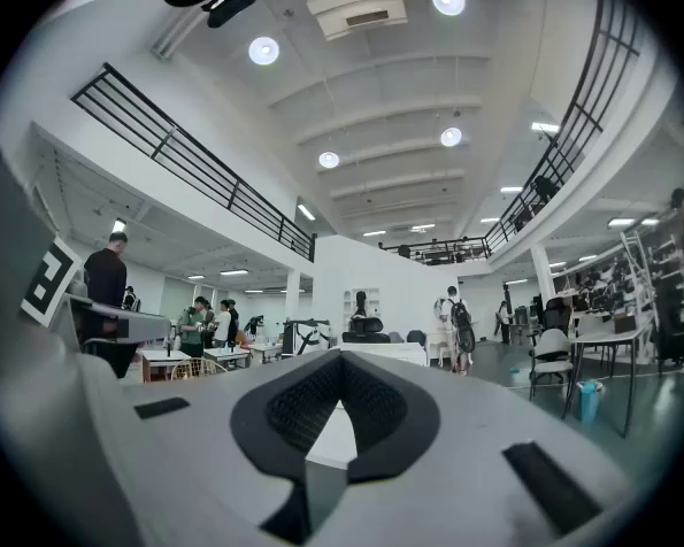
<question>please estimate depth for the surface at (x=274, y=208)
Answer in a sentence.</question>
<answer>The range from the camera to the surface at (x=274, y=208) is 399.5 cm.</answer>
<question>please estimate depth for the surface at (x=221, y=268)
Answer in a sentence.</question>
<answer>The range from the camera to the surface at (x=221, y=268) is 504.2 cm.</answer>
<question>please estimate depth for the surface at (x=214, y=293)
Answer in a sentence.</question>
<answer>The range from the camera to the surface at (x=214, y=293) is 731.6 cm.</answer>
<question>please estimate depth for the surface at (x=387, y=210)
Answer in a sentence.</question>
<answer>The range from the camera to the surface at (x=387, y=210) is 770.8 cm.</answer>
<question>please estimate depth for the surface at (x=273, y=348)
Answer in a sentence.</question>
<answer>The range from the camera to the surface at (x=273, y=348) is 346.0 cm.</answer>
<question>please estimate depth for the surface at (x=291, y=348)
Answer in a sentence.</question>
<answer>The range from the camera to the surface at (x=291, y=348) is 348.4 cm.</answer>
